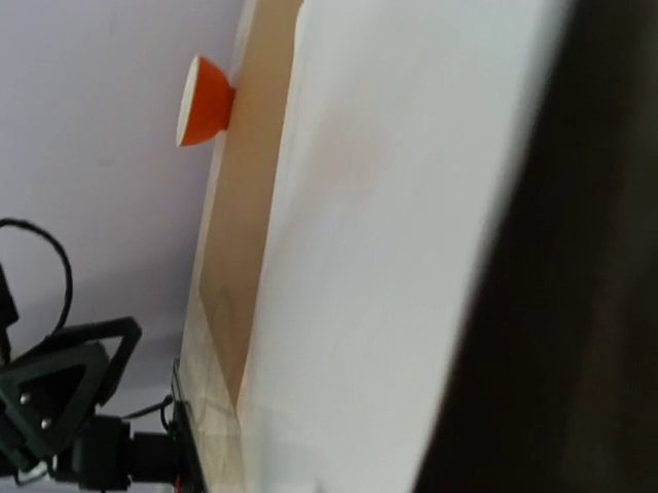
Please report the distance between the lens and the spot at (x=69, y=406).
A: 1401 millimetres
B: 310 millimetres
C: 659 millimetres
B: 310 millimetres
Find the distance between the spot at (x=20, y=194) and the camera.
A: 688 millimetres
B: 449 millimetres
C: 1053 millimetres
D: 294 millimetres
A: 688 millimetres
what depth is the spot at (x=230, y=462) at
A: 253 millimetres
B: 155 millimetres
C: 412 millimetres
C: 412 millimetres
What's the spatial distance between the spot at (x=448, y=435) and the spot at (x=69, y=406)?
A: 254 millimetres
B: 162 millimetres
A: 254 millimetres
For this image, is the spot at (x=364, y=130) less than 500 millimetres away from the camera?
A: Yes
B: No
A: Yes
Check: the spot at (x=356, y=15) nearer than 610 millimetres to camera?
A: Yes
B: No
A: Yes
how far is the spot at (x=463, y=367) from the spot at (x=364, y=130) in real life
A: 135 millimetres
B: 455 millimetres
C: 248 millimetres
A: 135 millimetres
